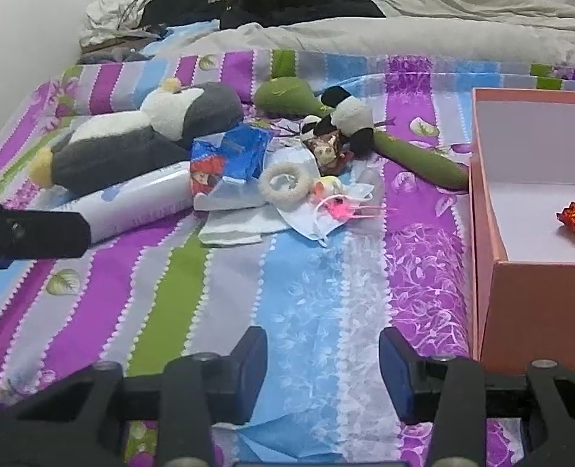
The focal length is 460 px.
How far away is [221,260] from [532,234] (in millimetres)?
314

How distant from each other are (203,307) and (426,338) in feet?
0.66

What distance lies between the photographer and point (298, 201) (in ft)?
1.68

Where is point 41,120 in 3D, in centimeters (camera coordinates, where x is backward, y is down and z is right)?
(-97.1, -26.8, -59.7)

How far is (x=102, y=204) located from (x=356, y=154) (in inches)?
12.84

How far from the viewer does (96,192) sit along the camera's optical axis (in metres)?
0.55

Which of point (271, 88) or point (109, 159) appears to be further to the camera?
point (271, 88)

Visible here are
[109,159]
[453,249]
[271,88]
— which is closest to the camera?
[453,249]

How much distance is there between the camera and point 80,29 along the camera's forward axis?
71.35 inches

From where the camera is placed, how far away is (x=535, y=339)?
23.3cm

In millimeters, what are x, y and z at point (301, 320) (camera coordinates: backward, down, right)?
(-382, 73, 11)

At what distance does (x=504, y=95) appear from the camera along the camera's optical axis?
1.448ft

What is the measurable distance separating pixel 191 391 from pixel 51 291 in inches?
17.82

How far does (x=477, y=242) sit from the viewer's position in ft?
1.08

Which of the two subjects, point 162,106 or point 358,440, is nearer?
point 358,440

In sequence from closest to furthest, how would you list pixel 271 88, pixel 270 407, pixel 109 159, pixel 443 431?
1. pixel 443 431
2. pixel 270 407
3. pixel 109 159
4. pixel 271 88

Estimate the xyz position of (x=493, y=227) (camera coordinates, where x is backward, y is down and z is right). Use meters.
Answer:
(-0.244, -0.004, 0.117)

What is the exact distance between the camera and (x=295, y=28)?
0.97 metres

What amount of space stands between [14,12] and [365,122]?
1573 millimetres

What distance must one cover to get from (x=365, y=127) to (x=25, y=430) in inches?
22.05

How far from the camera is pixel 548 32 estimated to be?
2.475 feet

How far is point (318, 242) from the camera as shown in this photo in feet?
1.52

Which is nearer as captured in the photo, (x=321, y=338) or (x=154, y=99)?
(x=321, y=338)
